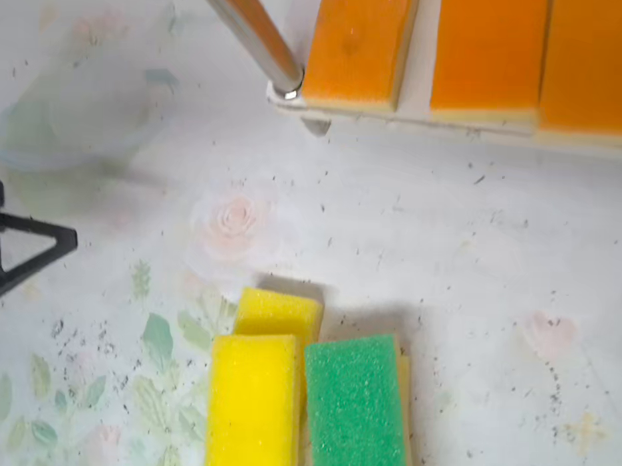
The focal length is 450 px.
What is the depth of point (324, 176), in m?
0.408
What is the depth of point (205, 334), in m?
0.409
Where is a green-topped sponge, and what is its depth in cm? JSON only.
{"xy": [359, 427], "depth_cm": 31.5}
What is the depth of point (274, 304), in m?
0.372
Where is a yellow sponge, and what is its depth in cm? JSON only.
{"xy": [252, 421], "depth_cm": 33.5}
